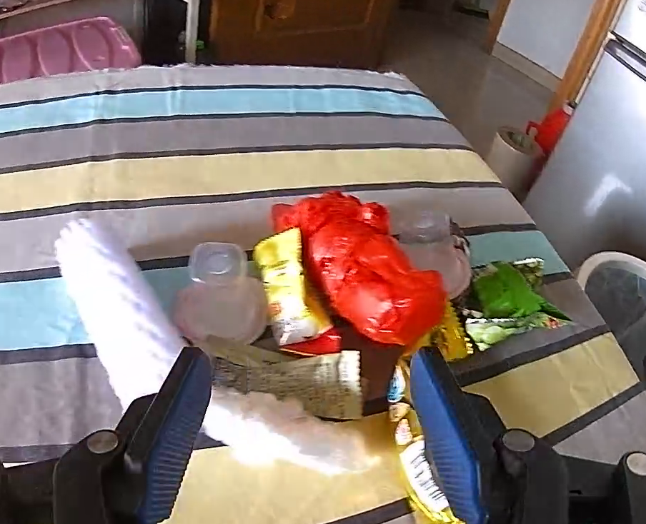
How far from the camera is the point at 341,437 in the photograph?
6.76 inches

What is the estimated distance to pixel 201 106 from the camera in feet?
1.149

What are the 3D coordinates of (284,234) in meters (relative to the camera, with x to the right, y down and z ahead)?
(-0.019, -0.013, 0.213)

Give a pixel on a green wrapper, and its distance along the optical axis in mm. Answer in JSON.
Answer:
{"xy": [505, 299], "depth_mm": 227}

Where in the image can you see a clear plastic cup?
(219, 299)

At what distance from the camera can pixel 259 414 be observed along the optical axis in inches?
6.52

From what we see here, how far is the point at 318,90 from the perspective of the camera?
40.6 centimetres

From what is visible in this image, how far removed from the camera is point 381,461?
186 mm

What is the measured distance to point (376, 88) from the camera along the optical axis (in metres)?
0.433

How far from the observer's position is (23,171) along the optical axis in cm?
25.7

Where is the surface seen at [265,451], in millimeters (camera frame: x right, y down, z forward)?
(-22, 75, 161)

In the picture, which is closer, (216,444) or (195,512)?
(195,512)

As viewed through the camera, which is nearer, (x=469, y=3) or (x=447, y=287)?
(x=447, y=287)

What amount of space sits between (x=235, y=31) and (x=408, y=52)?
113.3 cm

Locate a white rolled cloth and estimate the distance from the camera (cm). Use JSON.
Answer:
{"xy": [126, 306], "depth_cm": 17.5}

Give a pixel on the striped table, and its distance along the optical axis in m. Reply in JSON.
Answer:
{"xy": [33, 242], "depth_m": 0.222}

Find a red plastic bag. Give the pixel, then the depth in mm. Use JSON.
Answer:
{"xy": [362, 270], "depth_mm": 192}

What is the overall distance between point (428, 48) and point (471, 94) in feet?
1.687

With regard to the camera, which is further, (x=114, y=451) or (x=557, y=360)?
(x=557, y=360)

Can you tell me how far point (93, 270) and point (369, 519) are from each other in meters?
0.169

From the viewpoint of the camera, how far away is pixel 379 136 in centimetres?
36.8

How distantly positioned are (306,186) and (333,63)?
138.8 centimetres
